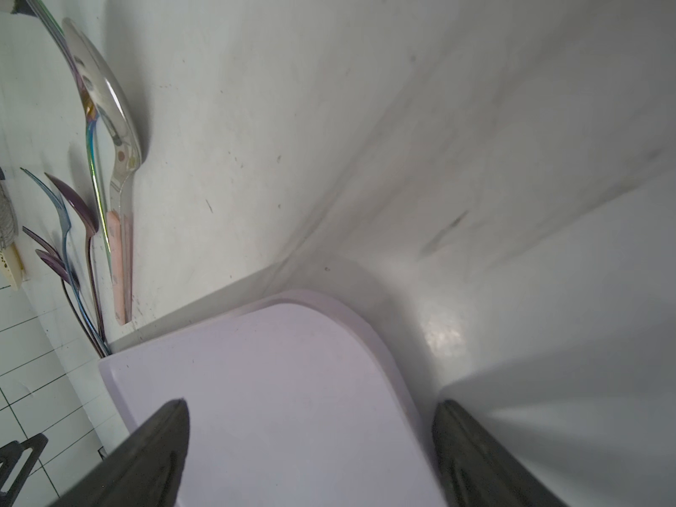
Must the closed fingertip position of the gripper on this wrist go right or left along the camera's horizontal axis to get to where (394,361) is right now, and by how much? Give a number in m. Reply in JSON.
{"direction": "right", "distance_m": 0.027}

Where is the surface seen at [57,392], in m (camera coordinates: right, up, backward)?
(-0.697, -0.322, -0.646)

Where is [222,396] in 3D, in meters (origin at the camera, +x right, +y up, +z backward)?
(-0.071, -0.082, -0.168)

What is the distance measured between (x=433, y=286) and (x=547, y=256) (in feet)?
0.09

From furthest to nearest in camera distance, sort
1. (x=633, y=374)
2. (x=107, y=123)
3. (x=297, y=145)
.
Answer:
(x=107, y=123)
(x=297, y=145)
(x=633, y=374)

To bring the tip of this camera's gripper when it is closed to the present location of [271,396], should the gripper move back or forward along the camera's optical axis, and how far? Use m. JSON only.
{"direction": "forward", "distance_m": 0.045}

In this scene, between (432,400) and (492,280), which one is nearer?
(492,280)

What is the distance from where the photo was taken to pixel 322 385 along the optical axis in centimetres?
11.9

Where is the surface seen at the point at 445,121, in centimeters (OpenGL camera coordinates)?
(2.6, 3.0, -7.2)

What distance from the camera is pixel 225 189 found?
0.12m

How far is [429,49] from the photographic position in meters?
0.07

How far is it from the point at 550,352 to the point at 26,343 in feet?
3.23

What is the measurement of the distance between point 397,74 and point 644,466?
0.352ft

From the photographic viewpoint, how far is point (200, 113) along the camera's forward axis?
4.39 inches

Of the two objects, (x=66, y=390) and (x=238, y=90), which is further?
(x=66, y=390)

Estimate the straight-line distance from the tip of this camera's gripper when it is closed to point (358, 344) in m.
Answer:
0.03

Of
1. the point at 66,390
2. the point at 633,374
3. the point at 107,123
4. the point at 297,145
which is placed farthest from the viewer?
the point at 66,390

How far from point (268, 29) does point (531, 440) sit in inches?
5.44

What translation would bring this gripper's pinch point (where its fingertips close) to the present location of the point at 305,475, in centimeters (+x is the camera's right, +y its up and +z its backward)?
(-1.0, -5.5, -4.9)

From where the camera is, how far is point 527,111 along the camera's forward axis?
0.06 m

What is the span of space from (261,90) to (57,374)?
36.76 inches

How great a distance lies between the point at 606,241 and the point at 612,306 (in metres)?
0.01

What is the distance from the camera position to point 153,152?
0.450 ft

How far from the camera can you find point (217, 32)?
9.6 cm

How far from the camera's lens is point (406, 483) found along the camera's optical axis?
110 mm

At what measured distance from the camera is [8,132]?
0.27 meters

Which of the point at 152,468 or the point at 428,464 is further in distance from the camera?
the point at 428,464
